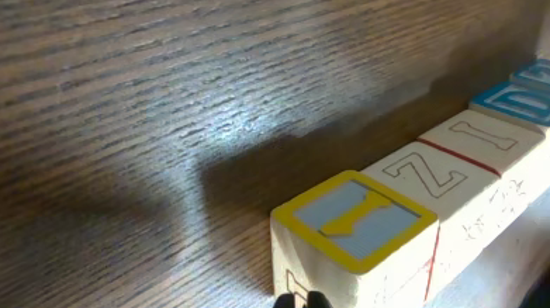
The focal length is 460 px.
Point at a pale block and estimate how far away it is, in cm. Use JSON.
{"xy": [355, 234], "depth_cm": 9.8}
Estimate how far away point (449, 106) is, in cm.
14.8
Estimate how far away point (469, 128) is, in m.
0.143
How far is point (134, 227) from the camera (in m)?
0.083
